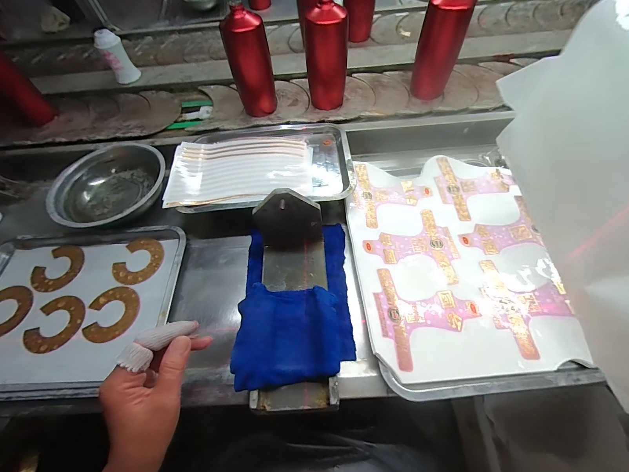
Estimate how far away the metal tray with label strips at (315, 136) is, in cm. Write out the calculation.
Endpoints: (177, 206), (352, 189)
True size ≈ 32.3 cm
Apparent size = √((352 - 177)² + (206 - 189)²) = 176 px
Focal length ≈ 280 px
Distance from the camera = focal length × true size / apparent size = 280 × 32.3 / 176 = 51.4 cm
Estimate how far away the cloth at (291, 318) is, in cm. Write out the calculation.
Endpoints: (254, 233), (254, 390)
True size ≈ 22.6 cm
Apparent size = 390 - 233 = 157 px
Distance from the camera = focal length × true size / apparent size = 280 × 22.6 / 157 = 40.3 cm
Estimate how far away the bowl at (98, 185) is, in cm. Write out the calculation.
Endpoints: (45, 205), (166, 167)
True size ≈ 24.2 cm
Apparent size = √((166 - 45)² + (205 - 167)²) = 127 px
Distance from the camera = focal length × true size / apparent size = 280 × 24.2 / 127 = 53.4 cm
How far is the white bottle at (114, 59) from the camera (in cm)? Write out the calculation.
Endpoints: (99, 28), (133, 82)
True size ≈ 15.4 cm
Apparent size = √((133 - 99)² + (82 - 28)²) = 64 px
Distance from the camera = focal length × true size / apparent size = 280 × 15.4 / 64 = 67.4 cm
